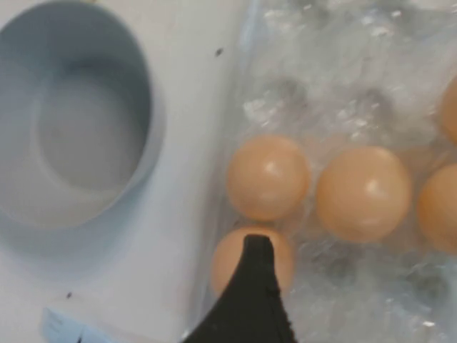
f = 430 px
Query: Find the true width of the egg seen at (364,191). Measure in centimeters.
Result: 4.5
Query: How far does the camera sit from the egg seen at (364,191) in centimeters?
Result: 20.4
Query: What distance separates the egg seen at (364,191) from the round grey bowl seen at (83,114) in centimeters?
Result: 19.6
